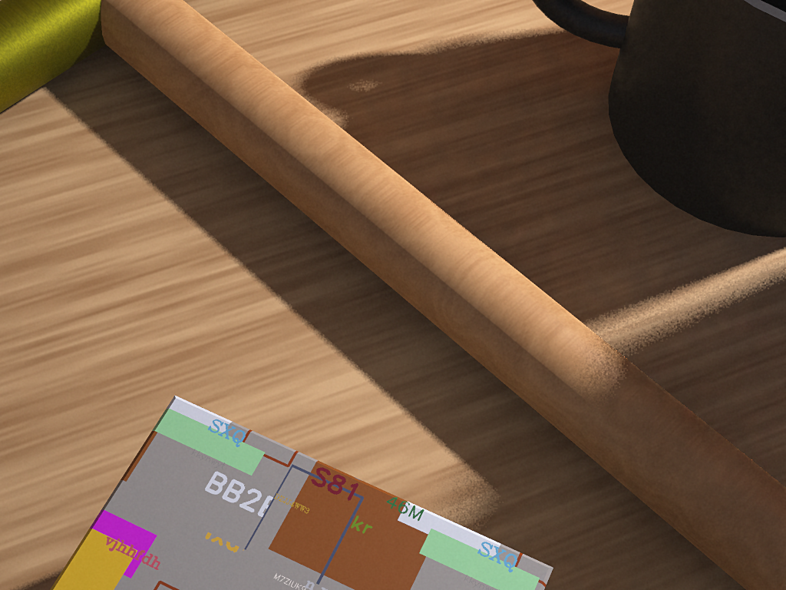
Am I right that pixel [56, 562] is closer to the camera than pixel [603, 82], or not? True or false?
true

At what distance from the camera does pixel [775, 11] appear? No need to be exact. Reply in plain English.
The distance between the camera and pixel [775, 11] comes out to 12 in.

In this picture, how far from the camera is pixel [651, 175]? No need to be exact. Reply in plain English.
The estimated depth of pixel [651, 175] from the camera is 15 in.

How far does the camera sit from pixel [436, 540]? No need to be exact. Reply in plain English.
The camera sees pixel [436, 540] at a depth of 10 in.

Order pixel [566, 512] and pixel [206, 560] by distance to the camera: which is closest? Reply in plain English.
Between pixel [566, 512] and pixel [206, 560], the one that comes first in depth is pixel [206, 560].

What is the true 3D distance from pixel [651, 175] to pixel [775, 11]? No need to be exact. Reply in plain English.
The direct distance between pixel [651, 175] and pixel [775, 11] works out to 3 in.

